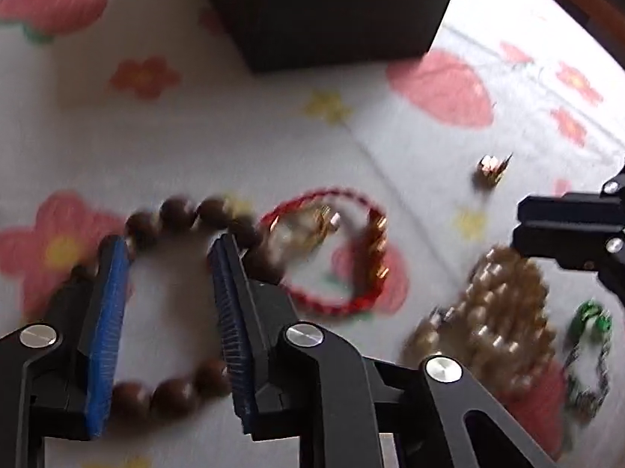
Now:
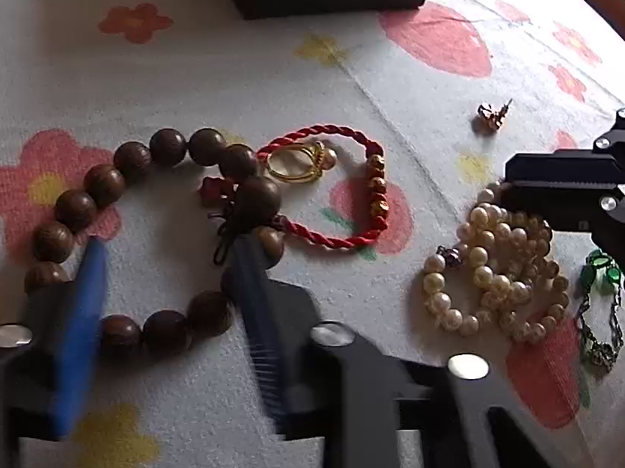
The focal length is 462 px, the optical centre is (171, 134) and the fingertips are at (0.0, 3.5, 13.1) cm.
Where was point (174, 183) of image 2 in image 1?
[184, 249]
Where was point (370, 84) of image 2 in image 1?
[374, 142]
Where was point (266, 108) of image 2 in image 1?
[273, 170]
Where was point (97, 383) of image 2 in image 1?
[112, 439]
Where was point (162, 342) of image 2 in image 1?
[172, 404]
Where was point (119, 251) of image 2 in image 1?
[132, 314]
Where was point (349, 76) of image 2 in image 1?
[354, 135]
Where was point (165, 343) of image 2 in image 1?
[174, 405]
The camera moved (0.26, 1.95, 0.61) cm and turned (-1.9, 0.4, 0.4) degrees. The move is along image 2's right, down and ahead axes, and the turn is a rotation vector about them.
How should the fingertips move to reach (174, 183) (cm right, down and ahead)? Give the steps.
Same point in image 1: (184, 249)
Lens distortion: small
Without the rotation = (184, 249) rotated by (1.9, -0.4, -0.4) degrees = (181, 233)
Parallax in y = 233 - 183 = 50 px
Pixels from centre = 233 - 134 = 99 px
Depth = (focal length × move down - pixels from centre × move ahead) / parallax = (462 × 1.95 - 99 × 0.61) / 50 = (900.9 - 60.39) / 50 = 840.51 / 50 = 16.8 cm
Right of the camera = (x - centre x) × depth / focal length = (174 - 171) × 16.8 / 462 = 0.1 cm
Down from the camera = (y - centre y) × depth / focal length = (183 - 134) × 16.8 / 462 = 1.8 cm
From the fingertips = (right, down, depth) - fingertips = (0.1, 1.8, 16.8) - (0.0, 3.5, 13.1) = (0.1, -1.7, 3.7) cm
Would closing now pinch that exact spot? no
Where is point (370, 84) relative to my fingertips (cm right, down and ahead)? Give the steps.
Same point in image 1: (374, 142)
Lens distortion: too large to triangulate
Depth by eye ≈ 20.3 cm
Right of the camera ≈ 9.4 cm
Down from the camera ≈ -2.4 cm
From the fingertips = (right, down, depth) - fingertips = (9.4, -2.4, 20.3) - (0.0, 3.5, 13.1) = (9.4, -5.9, 7.2) cm
Would closing now pinch that exact spot? no
